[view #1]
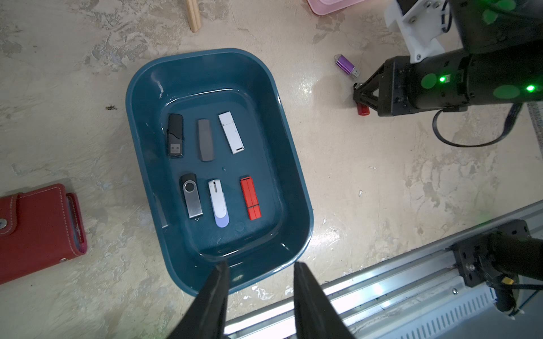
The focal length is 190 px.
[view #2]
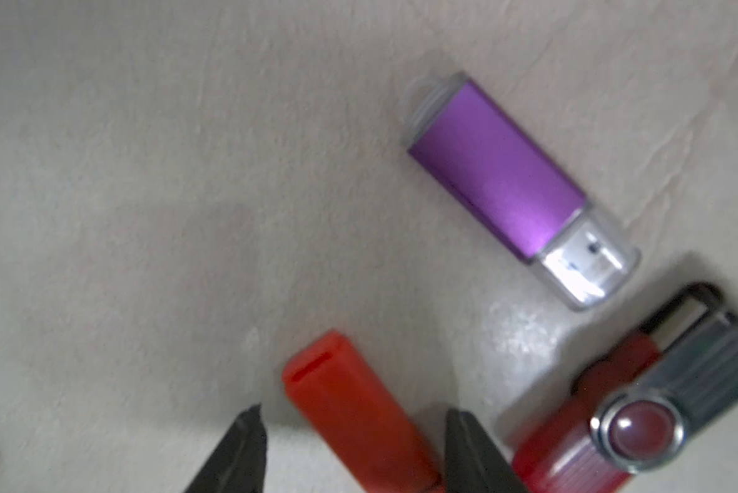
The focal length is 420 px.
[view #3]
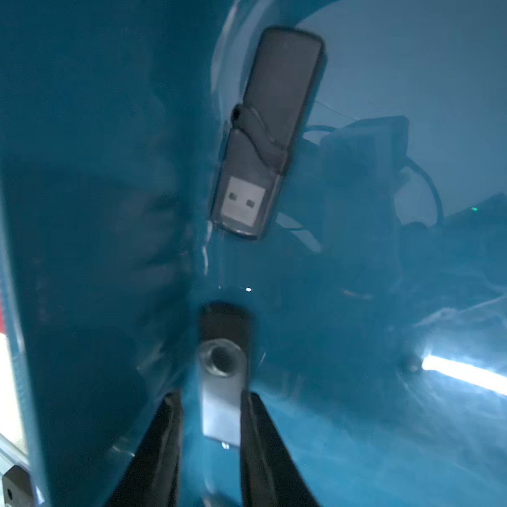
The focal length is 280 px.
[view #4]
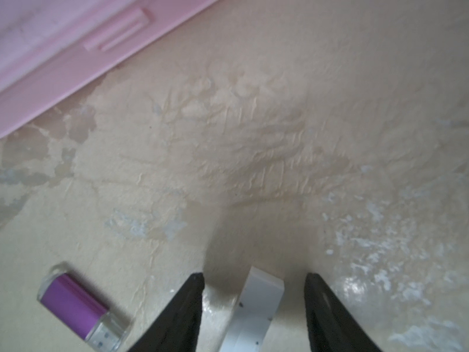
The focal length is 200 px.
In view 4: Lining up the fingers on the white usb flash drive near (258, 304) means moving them 2 mm to the right and 6 mm down.
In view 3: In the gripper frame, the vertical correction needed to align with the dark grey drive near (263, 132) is 79 mm up.
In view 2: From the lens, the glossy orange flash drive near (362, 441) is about 89 mm away.
